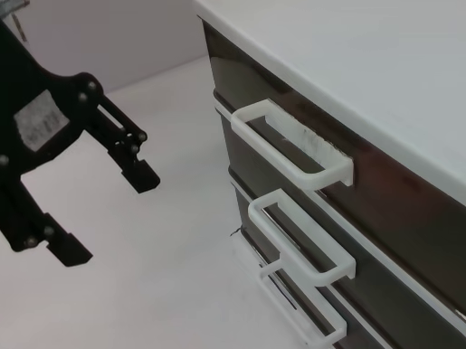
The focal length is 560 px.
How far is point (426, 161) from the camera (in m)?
0.28
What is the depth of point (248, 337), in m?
0.54
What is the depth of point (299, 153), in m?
0.40
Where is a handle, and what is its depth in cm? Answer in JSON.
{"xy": [338, 165], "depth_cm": 35.0}
